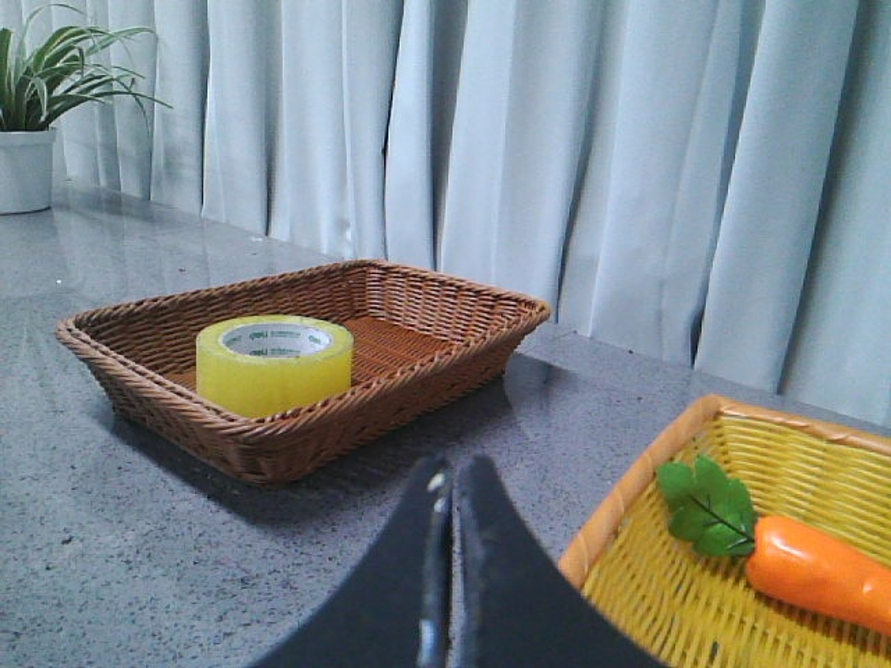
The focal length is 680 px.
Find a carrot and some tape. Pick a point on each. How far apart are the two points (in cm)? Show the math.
Carrot: at (799, 564), depth: about 33.3 cm
Tape: at (265, 365), depth: about 44.7 cm
Offset in the image plane: about 30.4 cm
Depth offset = 44.7 - 33.3 = 11.4 cm
Distance = sqrt(offset in the image plane^2 + depth offset^2) = sqrt(30.4^2 + 11.4^2) = 32.5 cm
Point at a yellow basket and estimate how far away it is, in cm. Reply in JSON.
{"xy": [688, 606], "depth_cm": 33.7}
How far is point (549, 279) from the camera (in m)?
0.769
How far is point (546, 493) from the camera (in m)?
0.446
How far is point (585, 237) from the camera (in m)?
0.745
